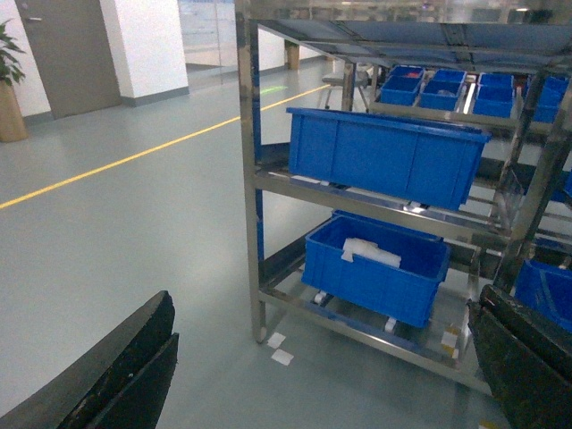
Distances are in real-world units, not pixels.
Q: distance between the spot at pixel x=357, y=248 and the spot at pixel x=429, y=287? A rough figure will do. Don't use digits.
twenty-three centimetres

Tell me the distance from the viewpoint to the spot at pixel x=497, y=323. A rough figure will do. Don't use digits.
nine centimetres

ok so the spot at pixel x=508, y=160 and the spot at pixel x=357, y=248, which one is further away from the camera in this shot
the spot at pixel x=508, y=160

